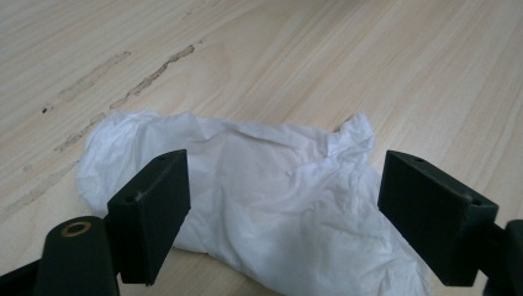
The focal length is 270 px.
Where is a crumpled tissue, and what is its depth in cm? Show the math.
Pixel: (265, 197)
Endpoints: (252, 277), (254, 123)
Span in pixels = sqrt((254 - 252)^2 + (277 - 123)^2) = 154 px
True span: about 7.6 cm
Depth = focal length * true span / span in pixels = 270 * 7.6 / 154 = 13.3 cm
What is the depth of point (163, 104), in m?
0.148
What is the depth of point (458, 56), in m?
0.187
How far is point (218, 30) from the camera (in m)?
0.172
